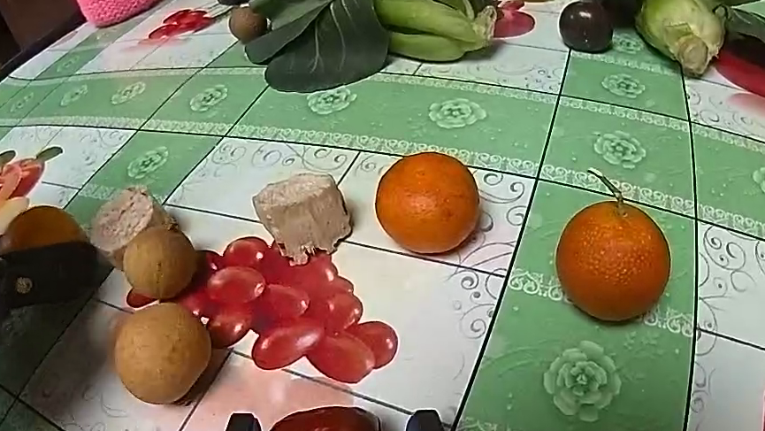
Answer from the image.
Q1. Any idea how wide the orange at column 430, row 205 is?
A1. 3.1cm

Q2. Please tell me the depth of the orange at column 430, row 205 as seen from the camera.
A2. 14.9cm

